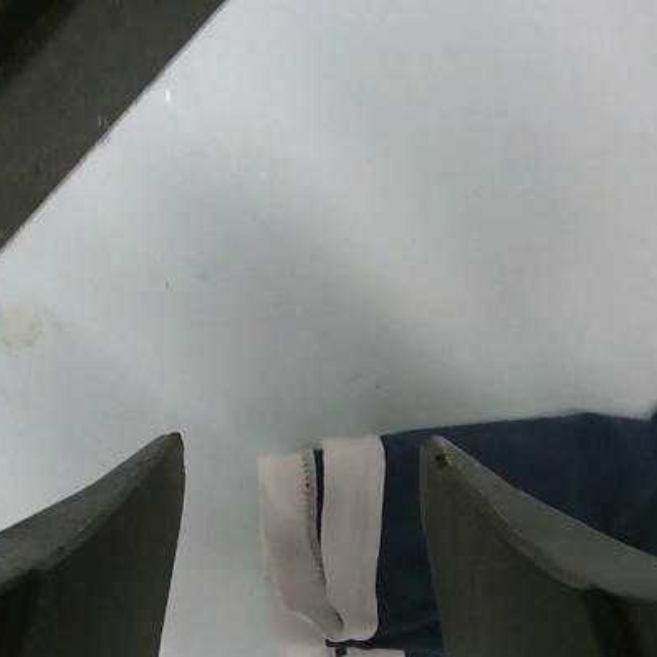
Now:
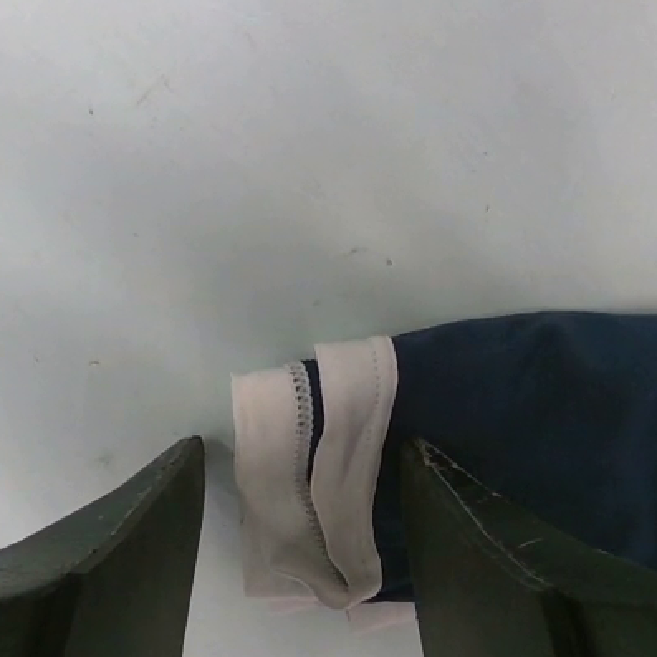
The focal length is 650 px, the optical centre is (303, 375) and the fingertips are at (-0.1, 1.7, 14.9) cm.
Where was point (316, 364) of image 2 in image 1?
[322, 454]
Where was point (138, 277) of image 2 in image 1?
[193, 395]
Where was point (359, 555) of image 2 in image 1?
[359, 599]
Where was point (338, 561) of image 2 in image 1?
[338, 604]
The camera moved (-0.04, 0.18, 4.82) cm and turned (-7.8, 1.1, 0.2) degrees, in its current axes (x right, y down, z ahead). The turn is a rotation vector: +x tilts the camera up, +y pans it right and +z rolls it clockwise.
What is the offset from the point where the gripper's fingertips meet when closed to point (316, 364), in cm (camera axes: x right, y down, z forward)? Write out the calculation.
Same point in image 1: (322, 454)
Lens distortion: small
Without the rotation = (322, 454) rotated by (7.8, -1.1, -0.2) degrees = (310, 365)
Disparity in x = 310 - 316 = -6 px, too small to triangulate
Depth: about 14.0 cm
Right of the camera = (x - centre x) * depth / focal length = (316 - 303) * 14.0 / 650 = 0.3 cm
Down from the camera = (y - centre y) * depth / focal length = (364 - 375) * 14.0 / 650 = -0.2 cm
Offset = (right, down, depth) - fingertips = (0.3, -0.2, 14.0) - (-0.1, 1.7, 14.9) = (0.4, -1.9, -0.9) cm
Is that point where the fingertips would close? no
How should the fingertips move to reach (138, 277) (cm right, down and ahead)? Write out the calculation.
Same point in image 1: (193, 395)
Lens distortion: small
Without the rotation = (193, 395) rotated by (7.8, -1.1, -0.2) degrees = (179, 307)
Disparity in x = 179 - 138 = 41 px
Pixels from centre = 179 - 303 = -124 px
Depth = (focal length * move right - pixels from centre * move ahead) / disparity = (650 * (-0.04) - (-124) * 4.82) / 41 = (-26 - (-597.68)) / 41 = 571.68 / 41 = 13.9 cm
Right of the camera = (x - centre x) * depth / focal length = (138 - 303) * 13.9 / 650 = -3.5 cm
Down from the camera = (y - centre y) * depth / focal length = (277 - 375) * 13.9 / 650 = -2.1 cm
Offset = (right, down, depth) - fingertips = (-3.5, -2.1, 13.9) - (-0.1, 1.7, 14.9) = (-3.4, -3.8, -1.0) cm
Is that point where the fingertips would close? no
